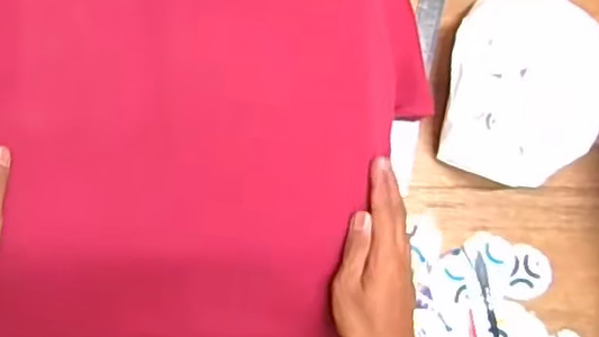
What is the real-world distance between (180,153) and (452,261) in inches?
12.20

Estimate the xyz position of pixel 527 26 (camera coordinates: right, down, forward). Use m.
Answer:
(0.225, -0.146, 0.742)

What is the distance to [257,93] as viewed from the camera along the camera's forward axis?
0.635 metres

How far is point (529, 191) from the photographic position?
75.5 cm

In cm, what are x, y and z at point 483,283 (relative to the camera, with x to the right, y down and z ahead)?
(18.4, 12.1, 73.9)

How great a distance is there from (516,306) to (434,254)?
0.099 m

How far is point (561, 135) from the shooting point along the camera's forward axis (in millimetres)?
742

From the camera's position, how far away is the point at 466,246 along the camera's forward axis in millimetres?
741

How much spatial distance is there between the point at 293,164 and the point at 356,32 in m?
0.136

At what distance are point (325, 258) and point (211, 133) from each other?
16.6 centimetres

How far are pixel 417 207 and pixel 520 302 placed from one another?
144 mm

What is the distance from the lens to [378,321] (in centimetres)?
56.7

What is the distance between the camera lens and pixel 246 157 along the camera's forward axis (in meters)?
0.647

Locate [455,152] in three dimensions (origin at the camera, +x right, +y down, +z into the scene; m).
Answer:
(0.154, -0.016, 0.730)

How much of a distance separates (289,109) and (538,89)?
277 millimetres

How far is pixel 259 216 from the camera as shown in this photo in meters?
0.662

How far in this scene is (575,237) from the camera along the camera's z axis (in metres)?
0.769

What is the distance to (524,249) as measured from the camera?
29.73 inches
